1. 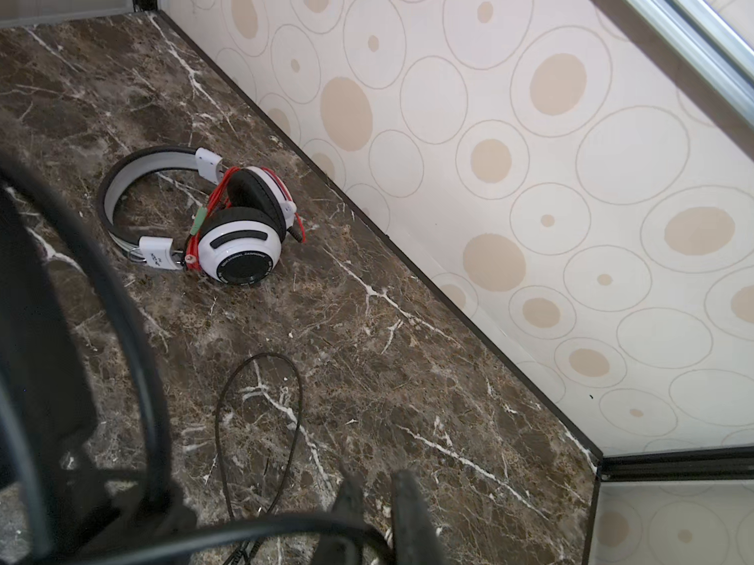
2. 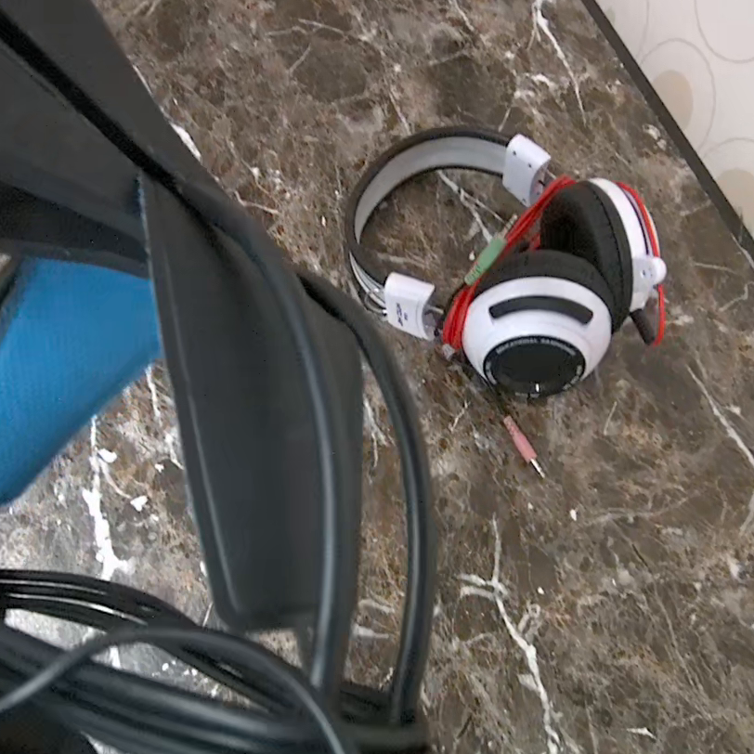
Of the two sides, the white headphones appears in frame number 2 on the right.
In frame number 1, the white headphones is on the left.
